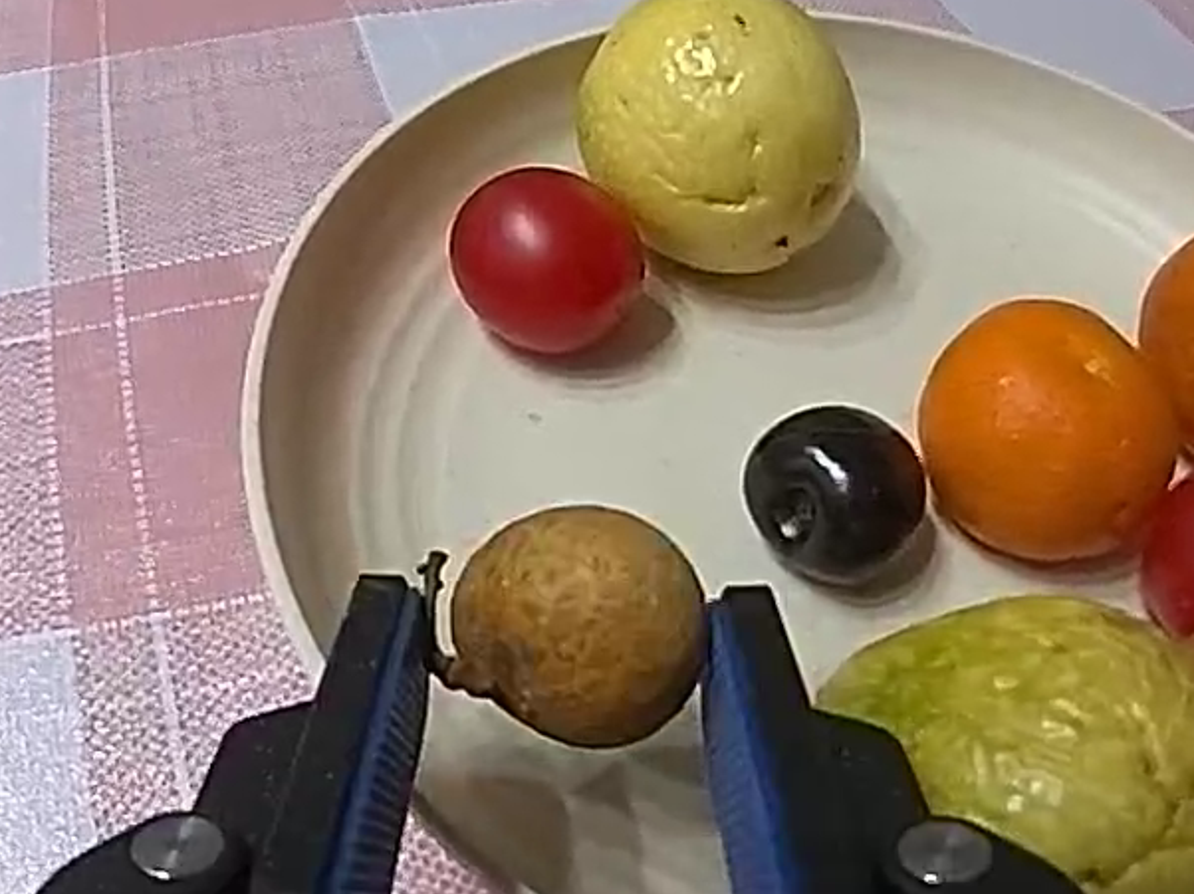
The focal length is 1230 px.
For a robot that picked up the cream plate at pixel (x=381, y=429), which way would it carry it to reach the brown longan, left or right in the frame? Right
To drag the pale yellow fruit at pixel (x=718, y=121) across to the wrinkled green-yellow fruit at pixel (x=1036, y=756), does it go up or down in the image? Down
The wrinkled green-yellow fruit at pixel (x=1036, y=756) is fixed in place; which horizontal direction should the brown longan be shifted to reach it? Right
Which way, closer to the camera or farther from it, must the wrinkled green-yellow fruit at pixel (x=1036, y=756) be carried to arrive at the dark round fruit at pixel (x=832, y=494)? Farther
